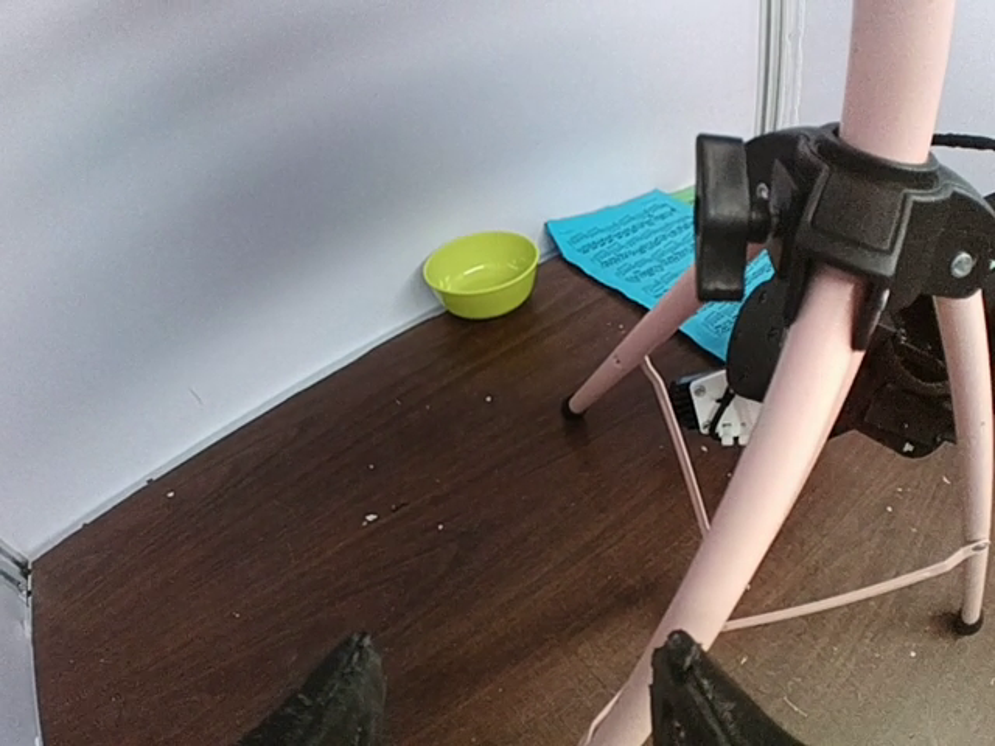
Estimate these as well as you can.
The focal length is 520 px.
**Question:** How much should the claw move across and up or down to aim at the tripod at (868,229)? [mm]
**Answer:** Right by 57 mm, up by 82 mm.

**Question:** Measure the sideways offset of the pink leg at (961,317) from the jaws. [mm]
**Answer:** Right by 108 mm.

**Question:** Forward gap along the approach axis between gripper tips and the tripod at (868,229)? [mm]
**Answer:** 11 mm.

**Question:** How far ahead of the fingertips is the pink leg at (961,317), measured along the gripper's pointing direction? [mm]
**Answer:** 31 mm.

